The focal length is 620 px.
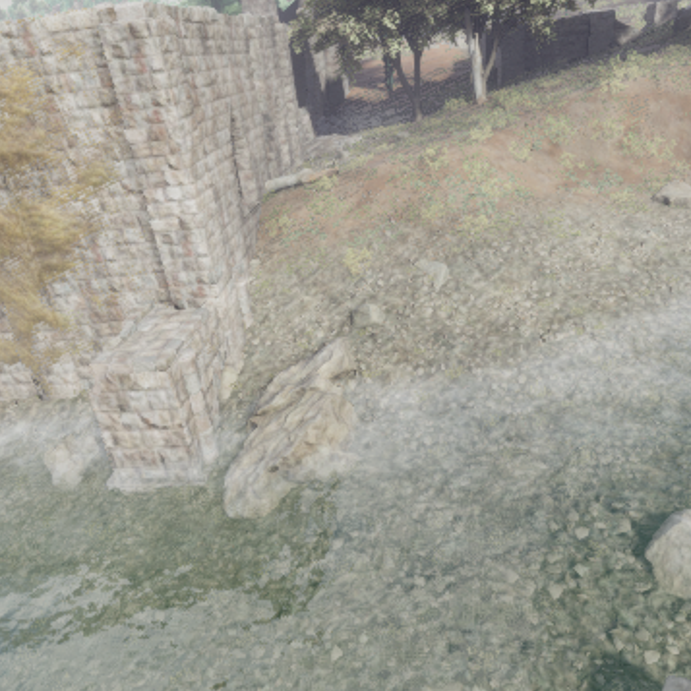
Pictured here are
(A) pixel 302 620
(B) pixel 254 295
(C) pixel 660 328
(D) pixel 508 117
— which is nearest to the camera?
(A) pixel 302 620

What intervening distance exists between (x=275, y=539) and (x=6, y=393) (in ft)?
35.0

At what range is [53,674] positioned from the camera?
1110cm

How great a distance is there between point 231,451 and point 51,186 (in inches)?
316

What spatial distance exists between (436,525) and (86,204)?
11.4 meters

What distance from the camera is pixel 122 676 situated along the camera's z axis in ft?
35.2

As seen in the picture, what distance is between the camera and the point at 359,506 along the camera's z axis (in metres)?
12.7

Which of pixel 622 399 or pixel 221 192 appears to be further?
pixel 221 192

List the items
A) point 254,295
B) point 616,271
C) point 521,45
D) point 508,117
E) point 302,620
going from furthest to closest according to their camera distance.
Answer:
point 521,45, point 508,117, point 254,295, point 616,271, point 302,620

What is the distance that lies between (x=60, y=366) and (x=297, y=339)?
6760mm

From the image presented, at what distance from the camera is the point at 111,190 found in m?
15.2

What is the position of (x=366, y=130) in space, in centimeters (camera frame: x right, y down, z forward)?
(115, -1193, 3404)

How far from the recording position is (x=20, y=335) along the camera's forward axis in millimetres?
16877

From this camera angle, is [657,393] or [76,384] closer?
[657,393]

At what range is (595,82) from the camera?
23999mm

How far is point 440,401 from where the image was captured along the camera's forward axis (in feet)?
47.8

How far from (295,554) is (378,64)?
4653 centimetres

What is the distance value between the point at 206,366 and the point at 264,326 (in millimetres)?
3292

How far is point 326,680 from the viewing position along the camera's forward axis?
32.4 ft

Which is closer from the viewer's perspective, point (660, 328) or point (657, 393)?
point (657, 393)

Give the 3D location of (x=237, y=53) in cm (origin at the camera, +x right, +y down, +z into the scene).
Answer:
(-367, -986, 2054)

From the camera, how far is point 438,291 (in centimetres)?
1765

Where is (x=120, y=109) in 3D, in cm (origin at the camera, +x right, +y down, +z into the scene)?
(-519, -546, 1404)
